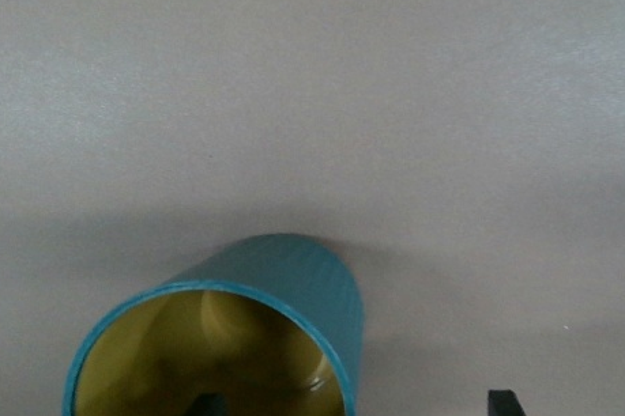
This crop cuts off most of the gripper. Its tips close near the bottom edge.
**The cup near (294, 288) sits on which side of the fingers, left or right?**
left

